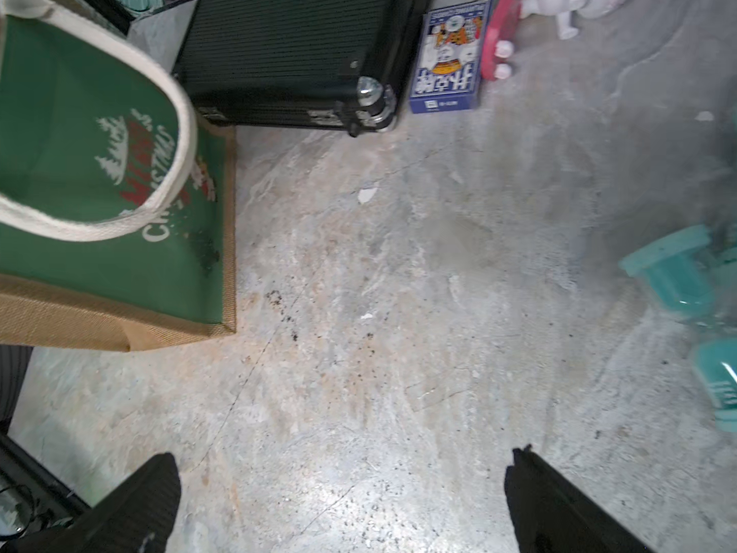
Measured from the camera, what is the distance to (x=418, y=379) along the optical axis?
291mm

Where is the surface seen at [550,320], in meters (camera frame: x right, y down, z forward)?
(0.132, 0.030, 0.269)

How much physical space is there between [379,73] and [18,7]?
0.26m

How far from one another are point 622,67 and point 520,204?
0.12m

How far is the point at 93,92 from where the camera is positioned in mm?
253

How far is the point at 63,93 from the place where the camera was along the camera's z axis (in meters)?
0.23

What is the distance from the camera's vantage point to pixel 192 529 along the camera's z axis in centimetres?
33.6

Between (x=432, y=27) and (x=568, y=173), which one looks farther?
(x=432, y=27)

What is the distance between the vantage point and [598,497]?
0.24 m

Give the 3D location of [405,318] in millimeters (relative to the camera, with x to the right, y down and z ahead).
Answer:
(31, 35, 306)

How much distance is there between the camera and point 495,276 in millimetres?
288

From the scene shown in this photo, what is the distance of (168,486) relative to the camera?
0.09 meters

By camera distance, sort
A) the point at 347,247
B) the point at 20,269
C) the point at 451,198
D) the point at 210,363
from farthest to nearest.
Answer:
the point at 210,363, the point at 347,247, the point at 451,198, the point at 20,269

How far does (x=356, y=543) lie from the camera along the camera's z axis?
281mm

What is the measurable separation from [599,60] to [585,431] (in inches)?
10.47

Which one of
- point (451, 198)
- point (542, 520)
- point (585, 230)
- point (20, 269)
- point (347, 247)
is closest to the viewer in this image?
point (542, 520)

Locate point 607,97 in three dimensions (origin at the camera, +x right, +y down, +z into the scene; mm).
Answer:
(183, -129, 287)

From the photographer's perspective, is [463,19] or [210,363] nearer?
[463,19]

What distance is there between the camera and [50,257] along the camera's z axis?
0.22 m

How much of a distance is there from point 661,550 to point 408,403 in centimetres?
16.6

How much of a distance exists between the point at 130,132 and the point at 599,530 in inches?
14.34

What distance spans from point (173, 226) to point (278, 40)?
0.21m

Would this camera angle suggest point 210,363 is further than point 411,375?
Yes
